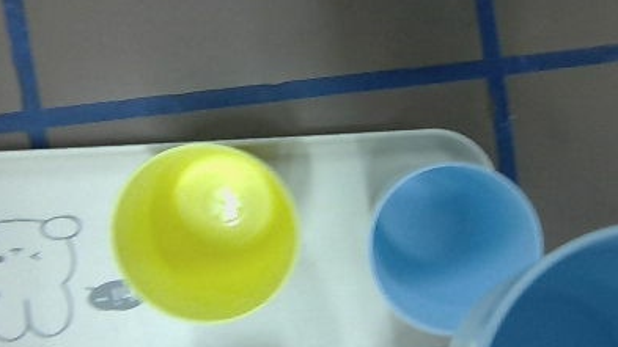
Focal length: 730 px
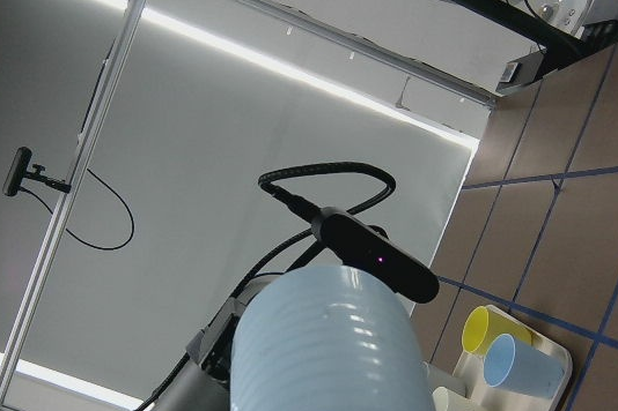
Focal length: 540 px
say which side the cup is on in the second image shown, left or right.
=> right
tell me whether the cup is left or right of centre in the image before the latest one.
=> left
